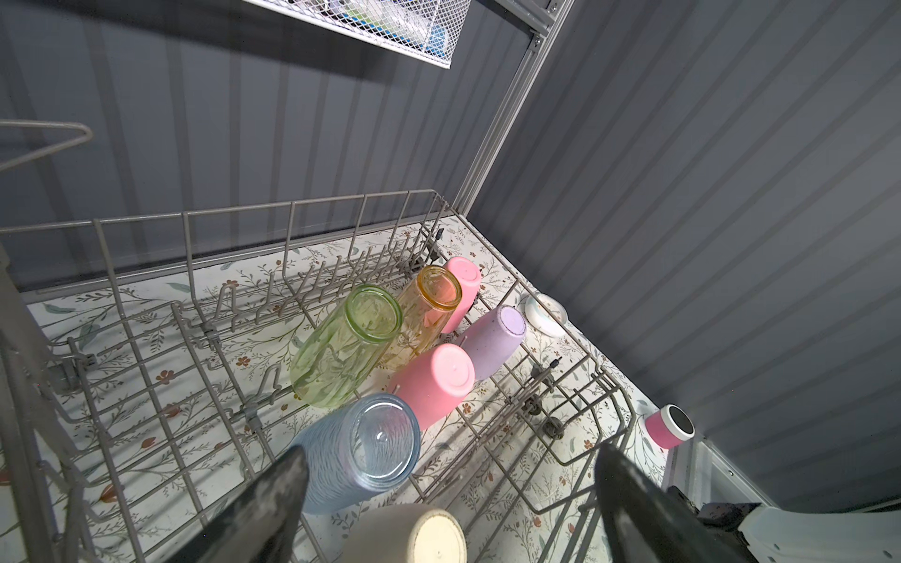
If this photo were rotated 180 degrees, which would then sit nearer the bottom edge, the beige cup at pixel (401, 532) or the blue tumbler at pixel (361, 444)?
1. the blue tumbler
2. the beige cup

1

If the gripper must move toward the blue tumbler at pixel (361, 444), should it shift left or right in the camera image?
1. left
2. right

1

